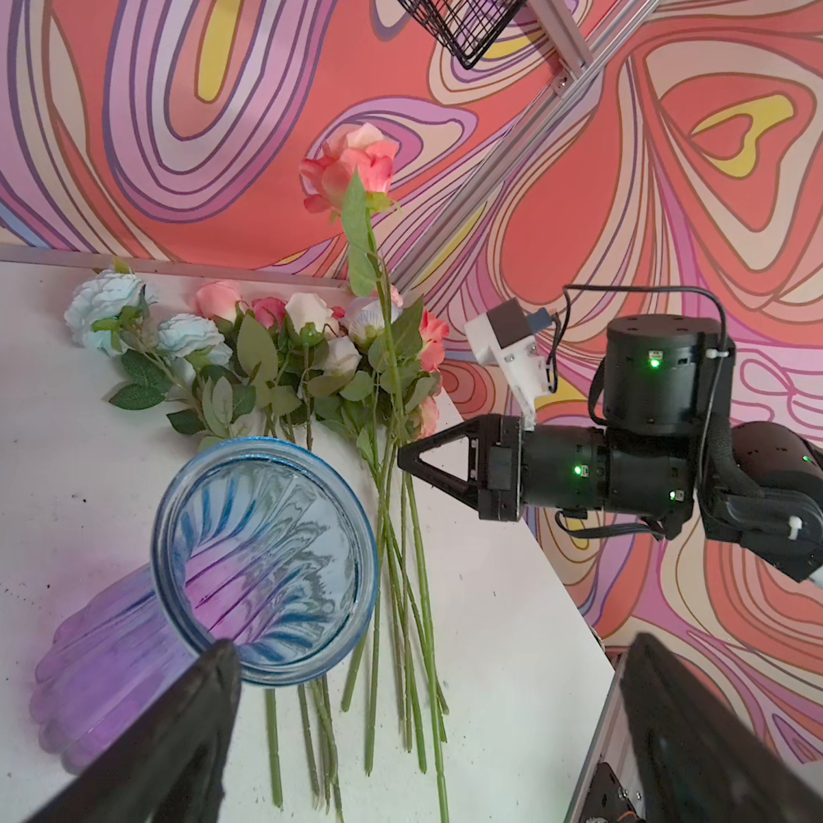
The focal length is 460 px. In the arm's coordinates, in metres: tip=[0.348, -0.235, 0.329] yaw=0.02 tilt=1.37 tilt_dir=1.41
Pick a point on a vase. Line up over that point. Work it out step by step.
Vase: at (262, 570)
Where the gripper would land: below the picture
Offset right in the picture ≈ 0.014 m
Offset up in the picture ≈ 0.087 m
Picture right, in the arm's axes = (cos(yaw), sin(yaw)) = (cos(0.02), sin(0.02)) = (1.000, 0.020)
Picture up, in the arm's axes = (-sin(yaw), cos(yaw)) = (-0.020, 1.000)
Move = offset right × picture right + offset up × picture up = 0.014 × (1.000, 0.020) + 0.087 × (-0.020, 1.000) = (0.012, 0.087) m
New position = tip + move = (0.348, -0.235) + (0.012, 0.087) = (0.360, -0.148) m
Length of the move = √(0.012² + 0.087²) = 0.088 m
Lined up already (within 0.02 m)? 0.088 ≥ 0.02, so no
